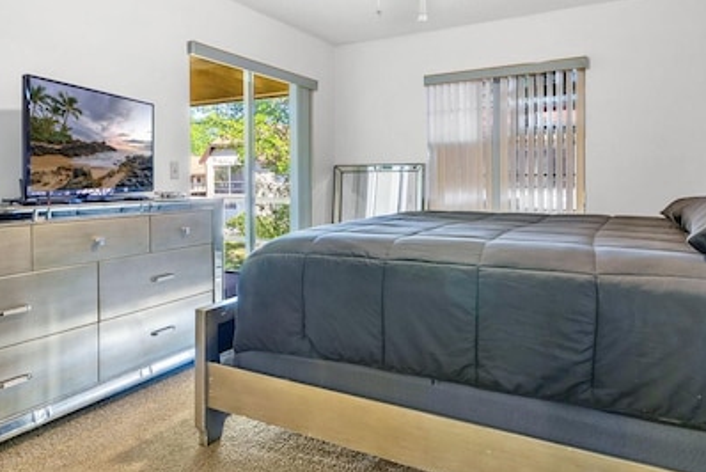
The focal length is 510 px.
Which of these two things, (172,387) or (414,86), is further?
(414,86)

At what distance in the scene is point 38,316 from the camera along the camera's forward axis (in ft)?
6.78

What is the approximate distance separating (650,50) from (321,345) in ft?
11.3

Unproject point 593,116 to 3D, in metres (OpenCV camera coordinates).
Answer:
(1.84, -0.93, 3.88)

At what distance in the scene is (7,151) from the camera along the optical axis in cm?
238

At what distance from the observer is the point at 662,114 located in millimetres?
3700

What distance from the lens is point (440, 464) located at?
1.62 meters

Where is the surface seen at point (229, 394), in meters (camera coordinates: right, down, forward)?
(-0.47, 0.60, 1.98)

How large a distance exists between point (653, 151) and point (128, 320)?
3681 millimetres

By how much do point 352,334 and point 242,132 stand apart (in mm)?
2770

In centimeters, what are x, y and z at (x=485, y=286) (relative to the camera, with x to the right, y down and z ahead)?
(39, 14, 154)

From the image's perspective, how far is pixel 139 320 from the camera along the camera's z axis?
252cm

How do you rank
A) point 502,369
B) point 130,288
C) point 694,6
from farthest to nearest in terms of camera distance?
point 694,6 → point 130,288 → point 502,369

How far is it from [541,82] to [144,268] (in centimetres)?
328

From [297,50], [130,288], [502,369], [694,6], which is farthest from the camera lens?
[297,50]

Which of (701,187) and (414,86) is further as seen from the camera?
(414,86)

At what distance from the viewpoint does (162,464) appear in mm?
1963

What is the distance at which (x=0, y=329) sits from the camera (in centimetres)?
194

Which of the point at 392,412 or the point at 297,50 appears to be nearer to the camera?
the point at 392,412

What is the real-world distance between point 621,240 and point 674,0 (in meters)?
2.71

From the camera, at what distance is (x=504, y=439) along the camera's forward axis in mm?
1516

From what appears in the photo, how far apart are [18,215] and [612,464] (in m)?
2.18

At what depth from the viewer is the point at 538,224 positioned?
2605 mm
